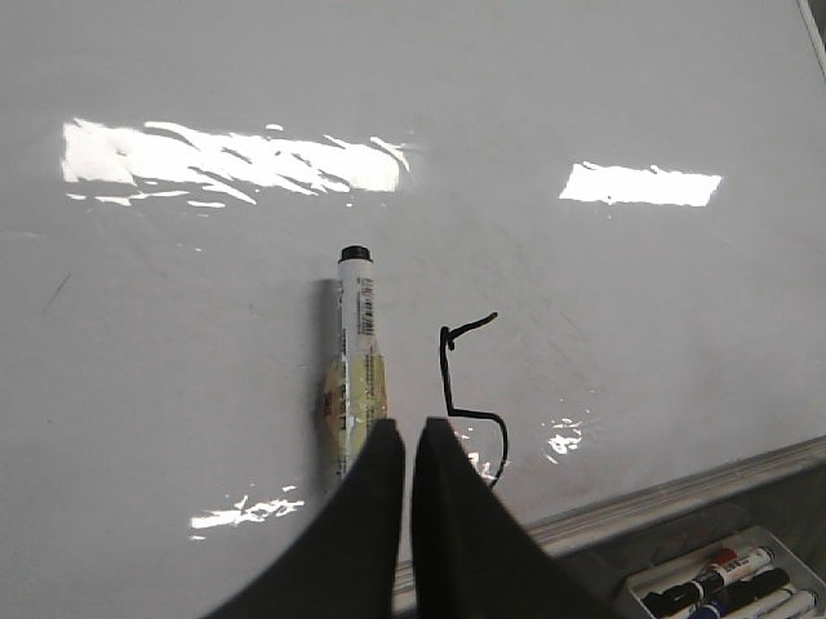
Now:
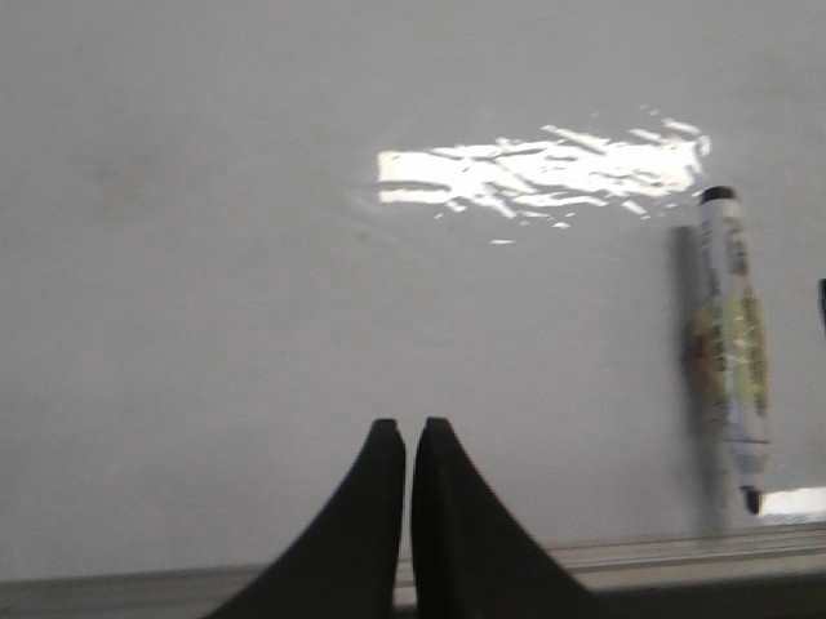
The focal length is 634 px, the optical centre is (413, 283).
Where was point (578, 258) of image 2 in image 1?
[215, 312]
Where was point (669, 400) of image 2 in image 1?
[298, 456]
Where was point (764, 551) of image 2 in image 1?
hidden
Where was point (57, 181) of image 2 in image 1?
out of view
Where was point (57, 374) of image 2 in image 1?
out of view
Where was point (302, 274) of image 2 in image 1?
out of view
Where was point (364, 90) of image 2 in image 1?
out of view
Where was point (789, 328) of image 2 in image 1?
[412, 376]
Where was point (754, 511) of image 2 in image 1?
hidden
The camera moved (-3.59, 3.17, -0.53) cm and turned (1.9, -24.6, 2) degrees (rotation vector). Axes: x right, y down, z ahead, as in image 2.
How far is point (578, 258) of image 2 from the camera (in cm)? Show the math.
Same point in image 1: (215, 312)
Lens distortion: small
With the camera's turn undone = (215, 312) rotated by (-1.9, 24.6, -2) degrees = (495, 334)
Disparity in x = 495 - 578 = -83 px
Pixels from centre = 495 - 413 = 82 px
Depth = (focal length · move right - pixels from centre · move ahead) / disparity = (634 · (-3.59) - 82 · (-0.53)) / (-83) = (-2276.06 - (-43.46)) / (-83) = -2232.6 / (-83) = 26.9 cm
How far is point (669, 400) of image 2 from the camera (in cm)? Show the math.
Same point in image 1: (298, 456)
Lens distortion: small
With the camera's turn undone = (298, 456) rotated by (-1.9, 24.6, -2) degrees = (582, 481)
Disparity in x = 582 - 669 = -87 px
Pixels from centre = 582 - 413 = 169 px
Depth = (focal length · move right - pixels from centre · move ahead) / disparity = (634 · (-3.59) - 169 · (-0.53)) / (-87) = (-2276.06 - (-89.57)) / (-87) = -2186.49 / (-87) = 25.1 cm
